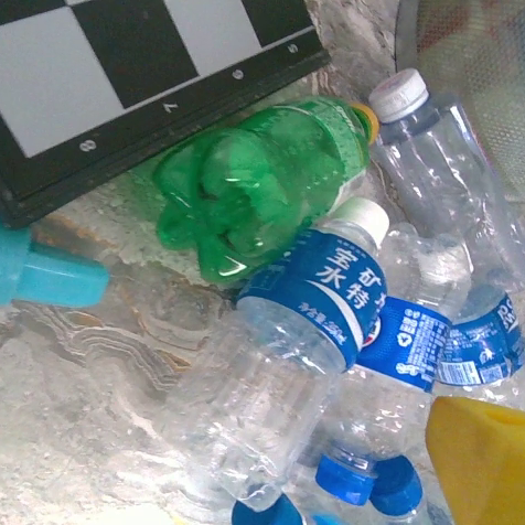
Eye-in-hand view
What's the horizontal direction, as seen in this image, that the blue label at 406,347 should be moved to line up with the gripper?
left
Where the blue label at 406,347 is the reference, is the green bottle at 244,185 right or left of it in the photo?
left
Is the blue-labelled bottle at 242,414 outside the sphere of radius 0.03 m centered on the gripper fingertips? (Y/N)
Y
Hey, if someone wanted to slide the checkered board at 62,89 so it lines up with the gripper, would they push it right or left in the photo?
right
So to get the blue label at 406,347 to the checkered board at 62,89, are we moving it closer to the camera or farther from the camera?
closer
